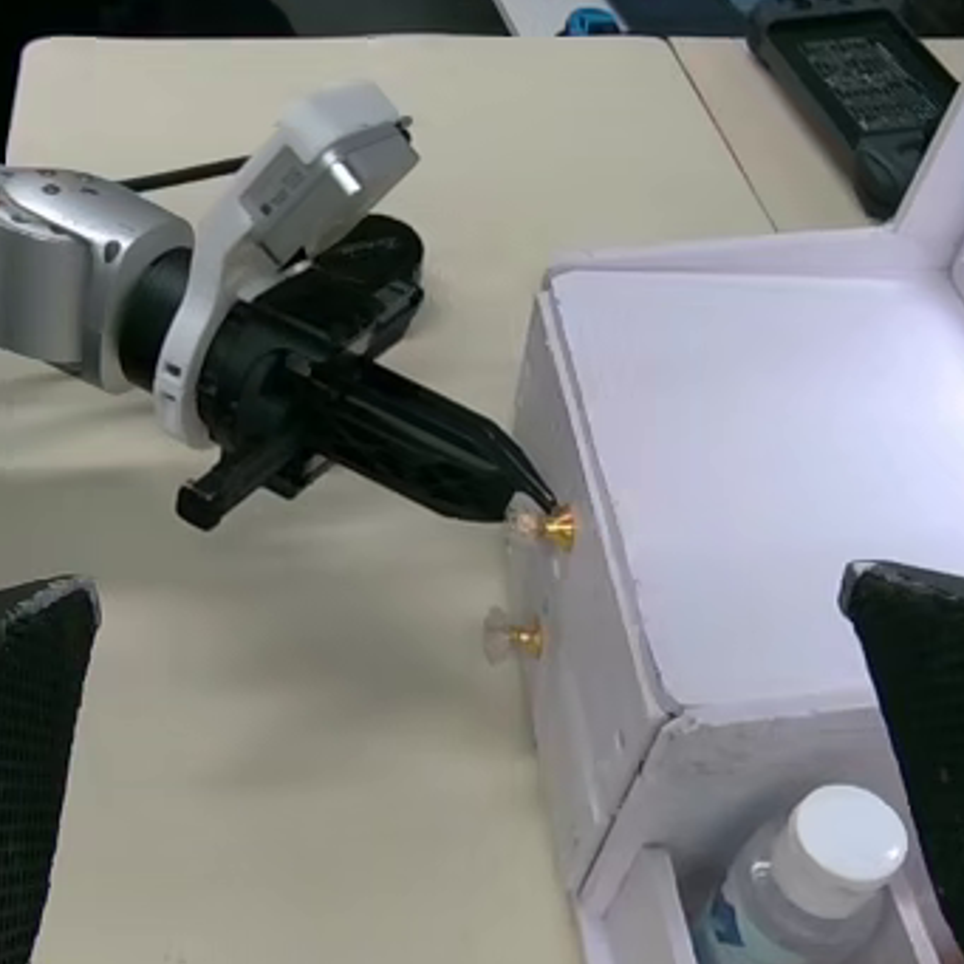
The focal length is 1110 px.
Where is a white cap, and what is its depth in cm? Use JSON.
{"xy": [841, 846], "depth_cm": 22.8}
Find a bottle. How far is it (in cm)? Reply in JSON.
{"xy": [798, 903], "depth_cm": 23.7}
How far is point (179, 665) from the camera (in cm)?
37.7
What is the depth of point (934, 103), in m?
0.605
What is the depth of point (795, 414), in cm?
30.5
